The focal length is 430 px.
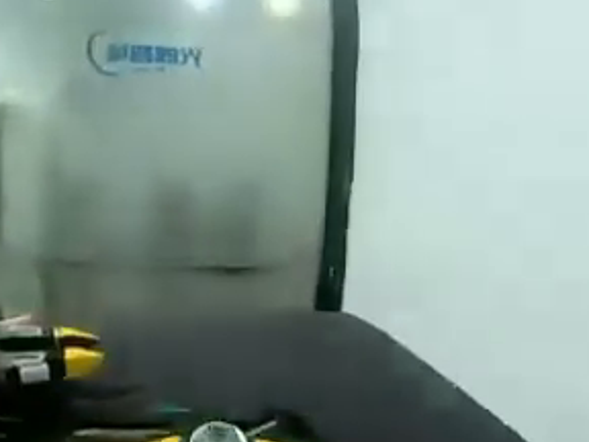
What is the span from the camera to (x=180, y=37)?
32.84 inches

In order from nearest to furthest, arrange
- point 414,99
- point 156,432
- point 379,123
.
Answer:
point 156,432, point 414,99, point 379,123

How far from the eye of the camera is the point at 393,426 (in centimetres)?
45.6

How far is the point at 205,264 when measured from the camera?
917 mm

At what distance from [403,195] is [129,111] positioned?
562 millimetres

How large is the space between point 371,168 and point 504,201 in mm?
374

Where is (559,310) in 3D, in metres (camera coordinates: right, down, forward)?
(0.309, 0.094, 0.423)

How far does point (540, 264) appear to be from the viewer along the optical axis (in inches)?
18.07

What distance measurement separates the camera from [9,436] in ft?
0.954

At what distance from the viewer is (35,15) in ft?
2.379

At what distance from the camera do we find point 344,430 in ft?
1.453

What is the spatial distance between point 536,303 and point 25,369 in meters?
0.574

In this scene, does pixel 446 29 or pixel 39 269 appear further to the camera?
pixel 39 269

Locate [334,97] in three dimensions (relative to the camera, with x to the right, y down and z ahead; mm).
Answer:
(95, -278, 949)

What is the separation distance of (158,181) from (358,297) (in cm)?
48.5

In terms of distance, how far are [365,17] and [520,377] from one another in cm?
76.7

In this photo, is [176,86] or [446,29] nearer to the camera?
[446,29]

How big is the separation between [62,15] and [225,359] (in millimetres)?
762

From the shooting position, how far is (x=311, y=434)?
386mm

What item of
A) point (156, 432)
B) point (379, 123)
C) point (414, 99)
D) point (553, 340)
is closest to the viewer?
point (156, 432)

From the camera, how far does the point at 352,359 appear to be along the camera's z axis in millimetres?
655

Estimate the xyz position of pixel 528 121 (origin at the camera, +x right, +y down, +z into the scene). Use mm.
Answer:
(297, -125, 476)
